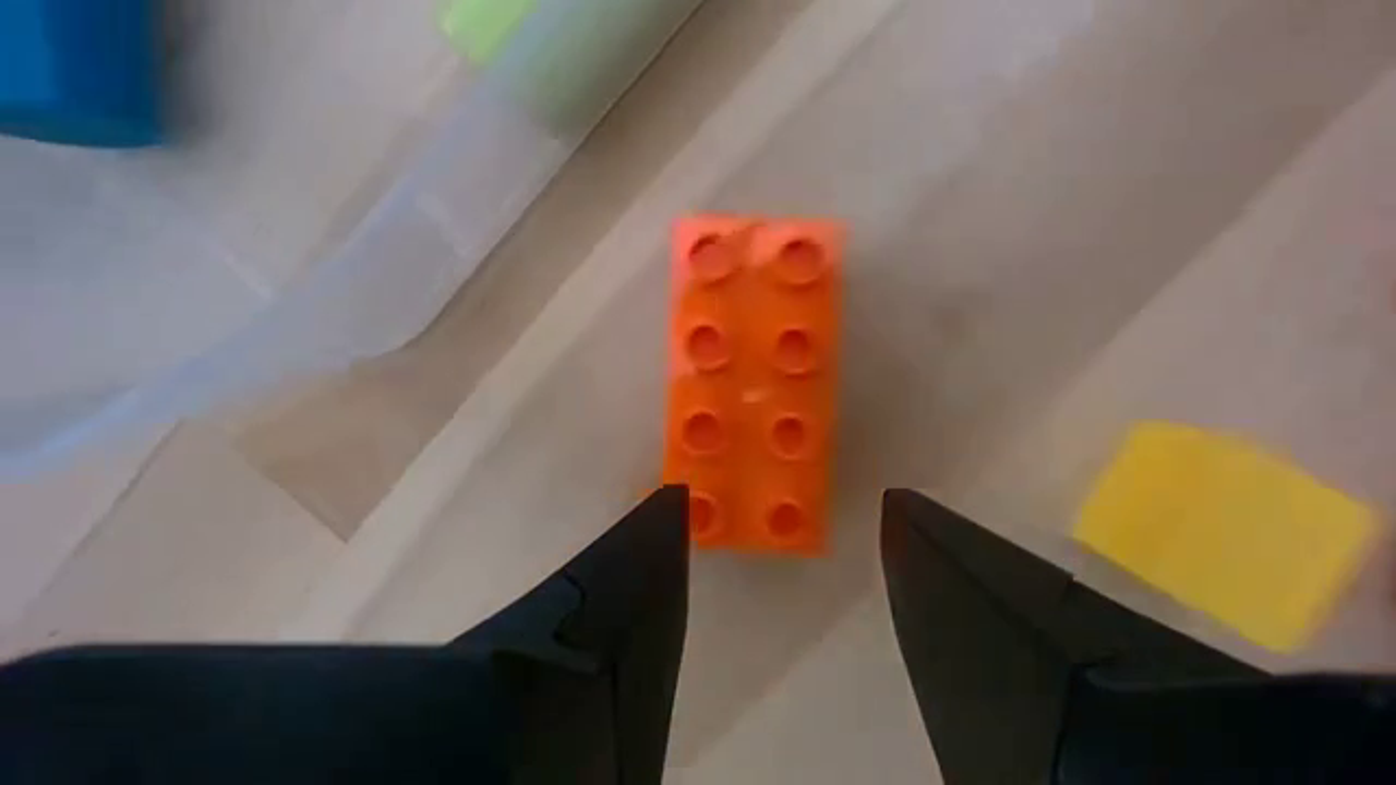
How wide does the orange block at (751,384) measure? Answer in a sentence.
The orange block at (751,384) is roughly 0.031 m across.
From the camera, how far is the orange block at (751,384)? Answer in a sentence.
The distance from the camera to the orange block at (751,384) comes out to 0.132 m.
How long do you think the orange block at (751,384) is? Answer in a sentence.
The estimated length of the orange block at (751,384) is 0.063 m.
